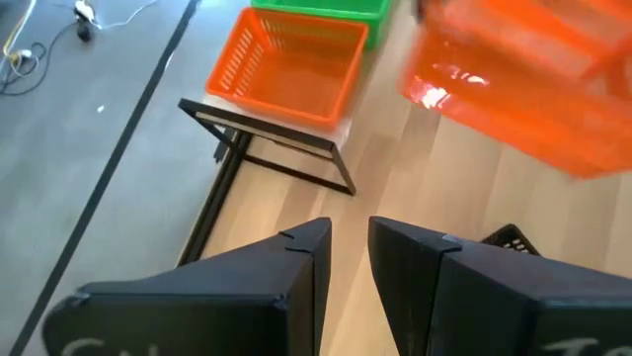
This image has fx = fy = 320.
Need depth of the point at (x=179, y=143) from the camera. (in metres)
1.43
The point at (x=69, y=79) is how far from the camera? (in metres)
1.70
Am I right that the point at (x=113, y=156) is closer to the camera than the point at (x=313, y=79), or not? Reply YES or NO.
NO
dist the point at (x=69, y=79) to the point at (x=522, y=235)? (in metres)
2.14
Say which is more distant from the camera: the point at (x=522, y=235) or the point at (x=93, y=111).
point at (x=93, y=111)
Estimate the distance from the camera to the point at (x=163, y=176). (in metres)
1.39
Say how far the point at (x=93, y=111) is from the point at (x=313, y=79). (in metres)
1.68
